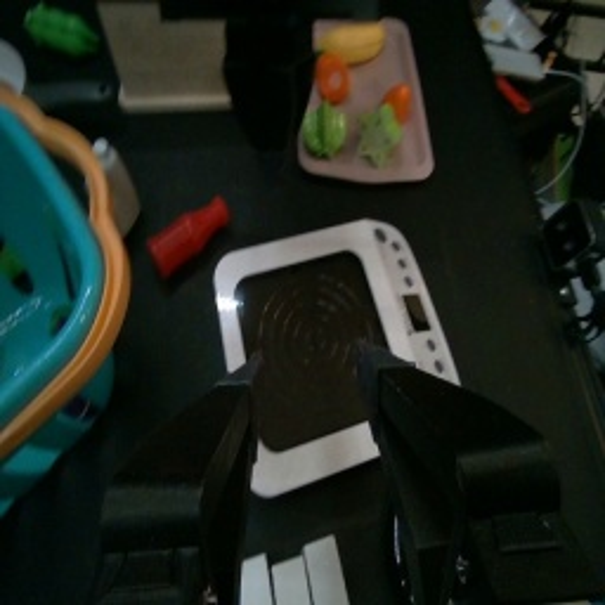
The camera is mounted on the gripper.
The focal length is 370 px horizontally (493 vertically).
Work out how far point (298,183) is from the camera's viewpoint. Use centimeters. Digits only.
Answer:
41.6
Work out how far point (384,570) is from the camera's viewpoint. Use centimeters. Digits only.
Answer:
28.7
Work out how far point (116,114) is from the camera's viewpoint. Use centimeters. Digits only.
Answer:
43.0
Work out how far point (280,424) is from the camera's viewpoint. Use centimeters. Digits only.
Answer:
29.4
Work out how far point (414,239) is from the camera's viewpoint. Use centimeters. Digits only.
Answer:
40.1
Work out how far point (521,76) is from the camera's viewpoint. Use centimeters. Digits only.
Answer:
82.5
